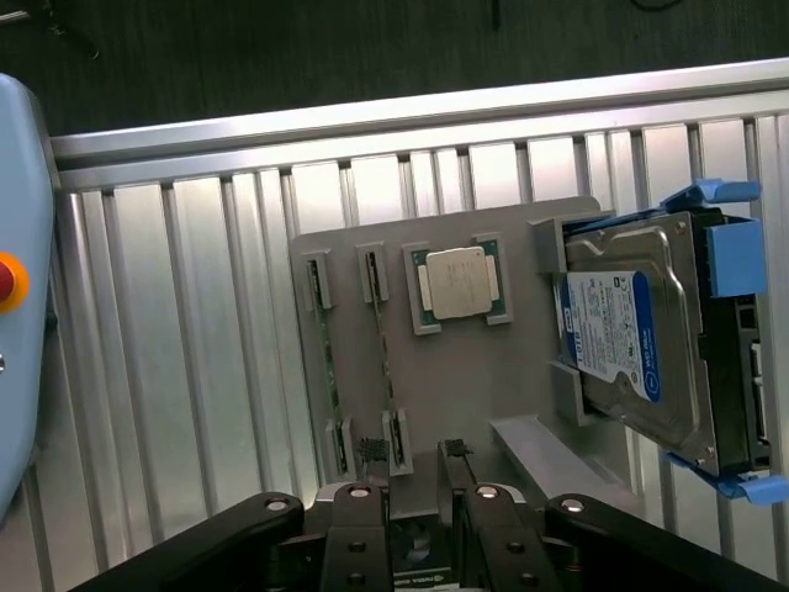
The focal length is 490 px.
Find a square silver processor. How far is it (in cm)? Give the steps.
Position in the image: (459, 274)
Endpoints: (450, 249), (459, 316)
Apparent size = √((459 − 450)² + (316 − 249)²) = 68 px
Physical size ≈ 4.3 cm
Distance = focal length × physical size / apparent size = 490 × 4.3 / 68 = 31.0 cm
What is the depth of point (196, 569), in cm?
7.8
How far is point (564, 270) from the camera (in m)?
0.287
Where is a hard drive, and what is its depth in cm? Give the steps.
Position in the image: (658, 348)
Endpoints: (648, 217), (670, 450)
Apparent size = √((670 − 648)² + (450 − 217)²) = 234 px
Physical size ≈ 10.0 cm
Distance = focal length × physical size / apparent size = 490 × 10.0 / 234 = 20.9 cm
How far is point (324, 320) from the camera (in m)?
0.315
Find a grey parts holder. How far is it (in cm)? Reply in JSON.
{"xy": [464, 375], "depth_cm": 32.5}
